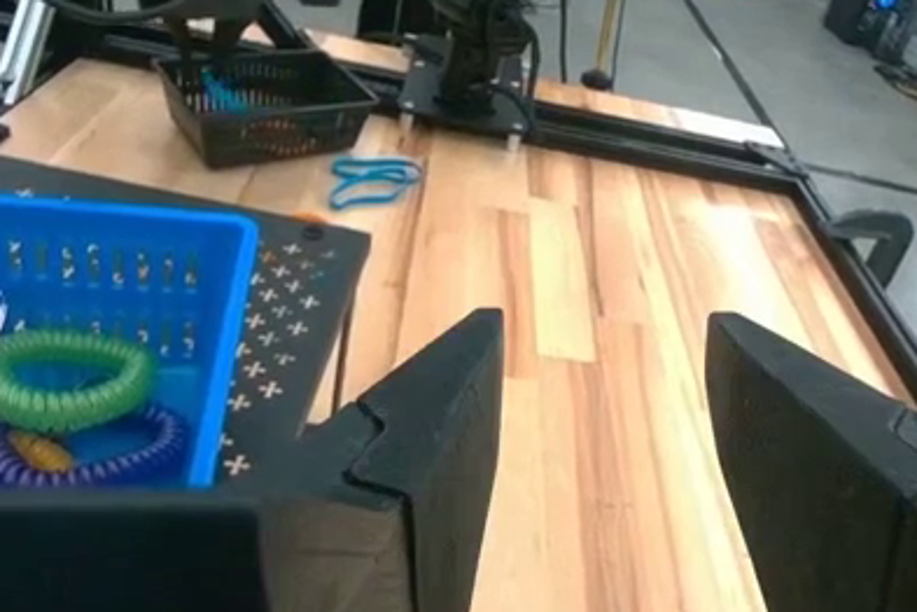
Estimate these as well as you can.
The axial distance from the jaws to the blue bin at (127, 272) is 12.1 centimetres.
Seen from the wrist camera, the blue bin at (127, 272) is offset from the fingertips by 14.5 centimetres to the left.
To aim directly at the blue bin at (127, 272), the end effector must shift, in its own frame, down.
